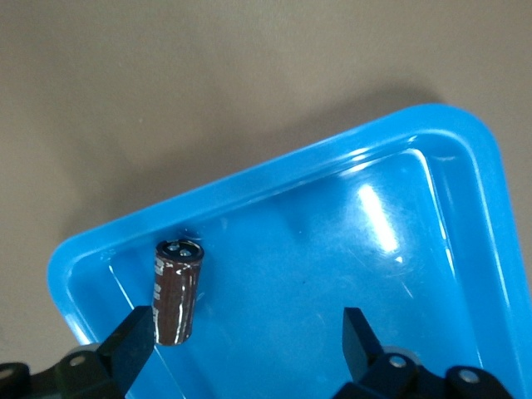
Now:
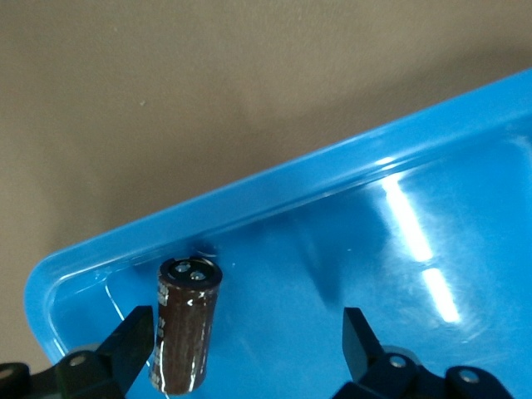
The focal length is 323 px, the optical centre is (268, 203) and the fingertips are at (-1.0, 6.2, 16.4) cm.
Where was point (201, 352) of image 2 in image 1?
[189, 310]
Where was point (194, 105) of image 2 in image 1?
[181, 122]
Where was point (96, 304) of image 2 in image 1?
[102, 279]
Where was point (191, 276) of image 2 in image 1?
[180, 253]
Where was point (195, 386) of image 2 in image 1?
[183, 339]
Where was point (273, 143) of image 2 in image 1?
[242, 152]
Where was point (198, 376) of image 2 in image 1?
[185, 331]
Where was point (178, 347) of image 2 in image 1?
[170, 307]
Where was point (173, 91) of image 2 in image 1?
[165, 111]
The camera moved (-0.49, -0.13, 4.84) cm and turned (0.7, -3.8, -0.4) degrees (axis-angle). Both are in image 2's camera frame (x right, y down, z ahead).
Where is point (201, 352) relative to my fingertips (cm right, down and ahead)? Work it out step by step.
Match in image 1: (189, 310)
Lens distortion: small
With the camera's turn undone = (189, 310) rotated by (-0.7, 3.8, 0.4) degrees = (210, 312)
Shift in y = 312 - 352 = -40 px
Pixels from centre = 312 - 203 = 109 px
Depth = (focal length · move down - pixels from centre · move ahead) / shift = (323 · (-0.13) - 109 · 4.84) / (-40) = (-41.99 - 527.56) / (-40) = -569.55 / (-40) = 14.2 cm
Right of the camera = (x - centre x) · depth / focal length = (201 - 268) · 14.2 / 323 = -2.9 cm
Down from the camera = (y - centre y) · depth / focal length = (352 - 203) · 14.2 / 323 = 6.6 cm
From the fingertips = (right, down, depth) - fingertips = (-2.9, 6.6, 14.2) - (-1.0, 6.2, 16.4) = (-1.9, 0.4, -2.2) cm
If I closed now, would that point be between the fingertips? yes
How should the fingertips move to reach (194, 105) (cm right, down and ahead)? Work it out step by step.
Match in image 1: (181, 122)
Lens distortion: small
With the camera's turn undone = (181, 122) rotated by (-0.7, 3.8, 0.4) degrees = (204, 127)
Shift in y = 127 - 105 = 22 px
Pixels from centre = 127 - 203 = -76 px
Depth = (focal length · move down - pixels from centre · move ahead) / shift = (323 · (-0.13) - (-76) · 4.84) / 22 = (-41.99 - (-367.84)) / 22 = 325.85 / 22 = 14.8 cm
Right of the camera = (x - centre x) · depth / focal length = (194 - 268) · 14.8 / 323 = -3.4 cm
Down from the camera = (y - centre y) · depth / focal length = (105 - 203) · 14.8 / 323 = -4.5 cm
From the fingertips = (right, down, depth) - fingertips = (-3.4, -4.5, 14.8) - (-1.0, 6.2, 16.4) = (-2.4, -10.7, -1.6) cm
If I closed now, would that point be between the fingertips? no
